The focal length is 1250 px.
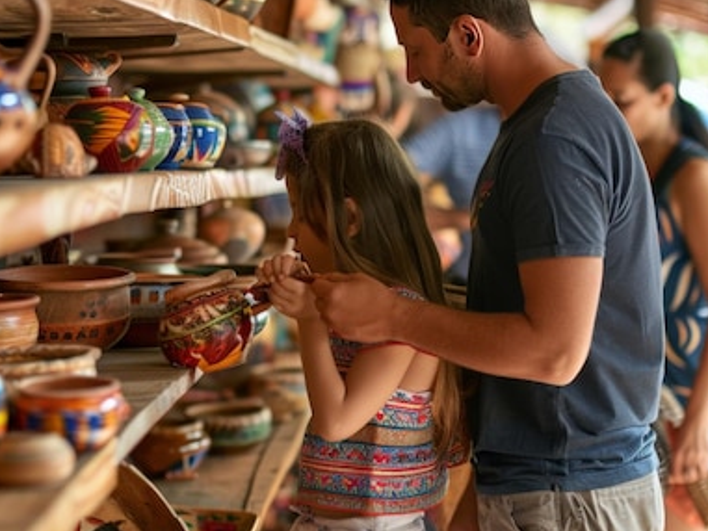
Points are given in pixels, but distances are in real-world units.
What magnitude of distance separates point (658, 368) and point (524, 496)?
1.08 ft

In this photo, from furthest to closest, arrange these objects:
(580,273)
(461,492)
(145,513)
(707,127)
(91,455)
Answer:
1. (707,127)
2. (461,492)
3. (145,513)
4. (580,273)
5. (91,455)

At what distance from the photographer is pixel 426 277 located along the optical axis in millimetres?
2385

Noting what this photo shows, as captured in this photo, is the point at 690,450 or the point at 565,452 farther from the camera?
the point at 690,450

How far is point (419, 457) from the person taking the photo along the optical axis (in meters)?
2.35

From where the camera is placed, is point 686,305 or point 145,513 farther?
point 686,305

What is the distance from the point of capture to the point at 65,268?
230cm

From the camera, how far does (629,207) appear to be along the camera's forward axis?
209 centimetres

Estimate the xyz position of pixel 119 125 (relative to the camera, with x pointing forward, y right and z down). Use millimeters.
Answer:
(1920, -364, -218)

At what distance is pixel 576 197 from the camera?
195 cm

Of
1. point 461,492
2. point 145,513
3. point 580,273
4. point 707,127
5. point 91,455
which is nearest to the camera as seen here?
point 91,455

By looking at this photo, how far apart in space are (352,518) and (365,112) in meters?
3.74

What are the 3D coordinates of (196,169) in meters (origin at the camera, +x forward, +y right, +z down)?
(2.42, -0.31, -0.19)

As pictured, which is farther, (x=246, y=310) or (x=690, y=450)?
(x=690, y=450)

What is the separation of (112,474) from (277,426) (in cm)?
228

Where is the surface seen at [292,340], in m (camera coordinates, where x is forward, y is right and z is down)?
(4.67, -0.23, 0.28)

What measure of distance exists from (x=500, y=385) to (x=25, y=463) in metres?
1.07

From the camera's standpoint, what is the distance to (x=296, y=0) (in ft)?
11.9

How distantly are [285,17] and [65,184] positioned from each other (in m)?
2.28

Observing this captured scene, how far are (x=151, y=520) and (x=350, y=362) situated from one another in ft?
1.53

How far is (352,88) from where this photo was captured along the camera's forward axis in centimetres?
563

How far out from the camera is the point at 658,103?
3328 mm

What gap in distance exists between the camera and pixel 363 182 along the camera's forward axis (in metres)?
2.35
